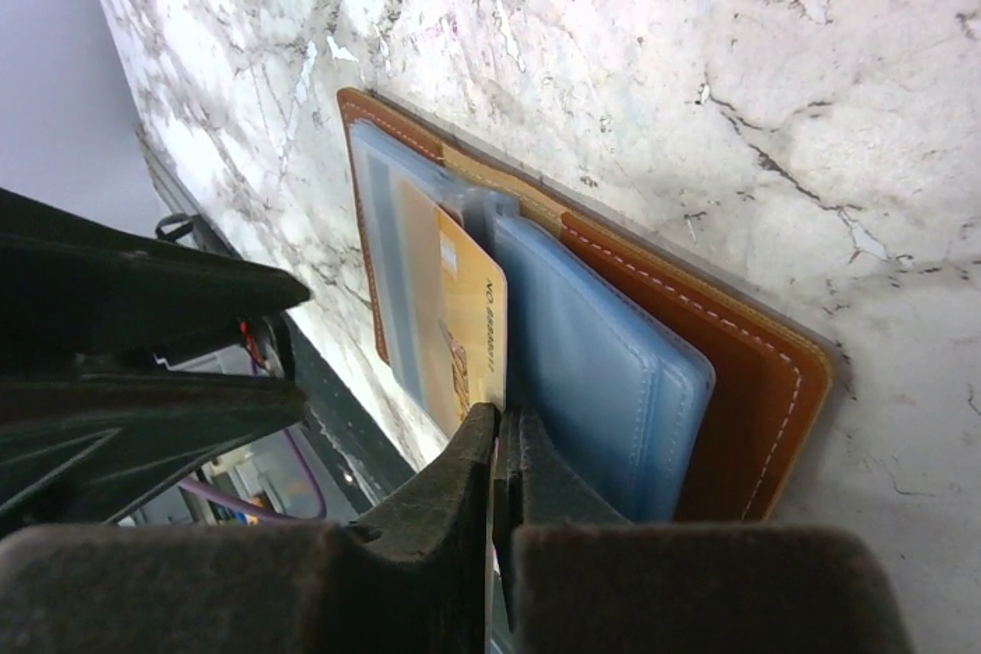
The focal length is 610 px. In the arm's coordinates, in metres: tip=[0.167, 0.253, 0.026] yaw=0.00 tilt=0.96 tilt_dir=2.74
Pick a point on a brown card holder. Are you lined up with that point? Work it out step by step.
Brown card holder: at (773, 366)
Going straight down, the gripper lands at: (552, 391)
Gap right in the picture ~ 0.059 m
Gap up in the picture ~ 0.042 m
Picture right, in the arm's axes = (cos(yaw), sin(yaw)) = (cos(0.00), sin(0.00)) = (1.000, 0.000)
Picture up, in the arm's axes = (-sin(yaw), cos(yaw)) = (0.000, 1.000)
Move = gap right * picture right + gap up * picture up = 0.059 * (1.000, 0.000) + 0.042 * (0.000, 1.000) = (0.059, 0.042) m
Target = tip + move = (0.167, 0.253) + (0.059, 0.042) = (0.226, 0.295) m
Length of the move = sqrt(0.059**2 + 0.042**2) = 0.072 m
Lined up (within 0.02 m)? 0.072 >= 0.02, so no
